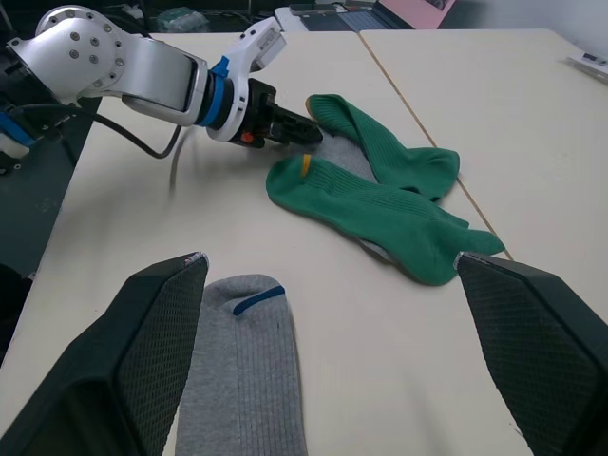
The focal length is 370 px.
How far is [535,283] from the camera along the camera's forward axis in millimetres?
72

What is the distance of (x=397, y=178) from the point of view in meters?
0.366

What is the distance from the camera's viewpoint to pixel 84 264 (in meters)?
0.289

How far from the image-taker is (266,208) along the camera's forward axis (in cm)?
34.2

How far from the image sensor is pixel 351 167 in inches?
14.81

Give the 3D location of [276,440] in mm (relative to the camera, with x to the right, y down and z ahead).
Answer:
(-16, 124, 213)

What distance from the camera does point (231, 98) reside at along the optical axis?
311 millimetres

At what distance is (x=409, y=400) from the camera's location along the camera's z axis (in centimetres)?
23.5

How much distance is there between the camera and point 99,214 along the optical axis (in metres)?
0.323

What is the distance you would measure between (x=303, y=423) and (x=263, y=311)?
0.239ft

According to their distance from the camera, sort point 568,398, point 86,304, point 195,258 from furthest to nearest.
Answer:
1. point 86,304
2. point 195,258
3. point 568,398

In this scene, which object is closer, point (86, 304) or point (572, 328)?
point (572, 328)

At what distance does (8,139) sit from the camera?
0.246 metres

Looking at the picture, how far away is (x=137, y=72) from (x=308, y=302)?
211 millimetres

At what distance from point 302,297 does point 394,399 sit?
0.094m

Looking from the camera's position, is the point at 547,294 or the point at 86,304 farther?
the point at 86,304

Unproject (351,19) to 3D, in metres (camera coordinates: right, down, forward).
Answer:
(0.124, -0.535, 0.959)

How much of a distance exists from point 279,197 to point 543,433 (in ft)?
0.954

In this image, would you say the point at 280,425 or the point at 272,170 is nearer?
the point at 280,425

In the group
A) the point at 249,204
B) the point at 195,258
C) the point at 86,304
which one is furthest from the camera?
the point at 249,204

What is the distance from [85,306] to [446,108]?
1.491ft

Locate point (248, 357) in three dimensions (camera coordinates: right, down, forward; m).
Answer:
(-0.036, 0.084, 0.236)

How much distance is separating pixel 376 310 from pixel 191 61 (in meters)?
0.240
